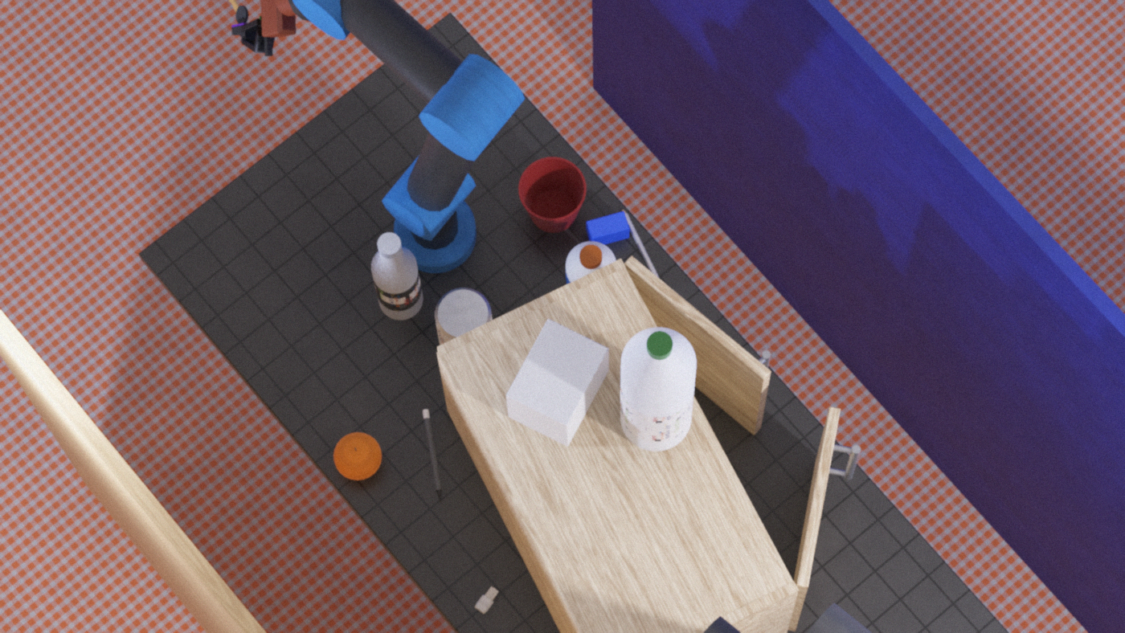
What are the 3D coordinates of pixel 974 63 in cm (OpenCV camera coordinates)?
(67.3, -41.3, 498.4)

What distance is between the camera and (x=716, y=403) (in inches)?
159.62

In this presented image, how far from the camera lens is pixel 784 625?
3.890 meters

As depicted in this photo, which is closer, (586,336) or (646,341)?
(646,341)

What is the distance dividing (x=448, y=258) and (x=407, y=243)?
59mm

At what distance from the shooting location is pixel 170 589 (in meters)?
4.740

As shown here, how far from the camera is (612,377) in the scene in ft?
12.439

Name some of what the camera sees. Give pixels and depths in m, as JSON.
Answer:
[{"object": "cup", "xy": [552, 193], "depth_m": 4.148}, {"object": "pen", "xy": [432, 453], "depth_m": 4.036}]

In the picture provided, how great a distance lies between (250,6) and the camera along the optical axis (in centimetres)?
503.4

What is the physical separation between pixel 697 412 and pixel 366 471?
1.586 feet

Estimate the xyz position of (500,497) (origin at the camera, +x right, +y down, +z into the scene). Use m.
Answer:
(-0.080, 0.231, 3.895)

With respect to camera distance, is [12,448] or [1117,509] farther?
[12,448]

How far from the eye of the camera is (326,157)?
13.689ft

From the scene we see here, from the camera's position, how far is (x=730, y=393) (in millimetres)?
3957

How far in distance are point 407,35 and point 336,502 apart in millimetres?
1377

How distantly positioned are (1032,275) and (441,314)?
768 mm

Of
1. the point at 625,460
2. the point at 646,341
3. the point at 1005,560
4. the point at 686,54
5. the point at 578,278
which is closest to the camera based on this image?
the point at 646,341

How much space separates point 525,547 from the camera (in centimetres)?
387.0
